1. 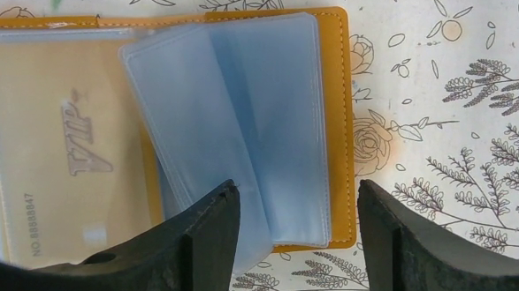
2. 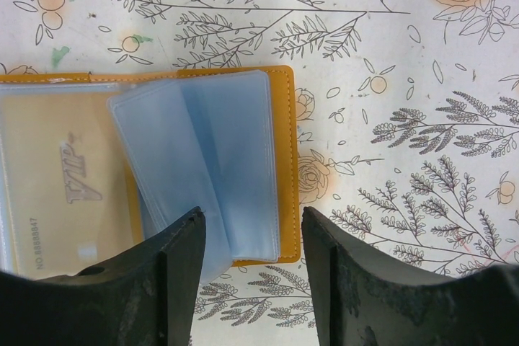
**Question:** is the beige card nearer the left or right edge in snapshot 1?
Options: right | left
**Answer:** left

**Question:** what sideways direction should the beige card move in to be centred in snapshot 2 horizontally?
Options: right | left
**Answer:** right

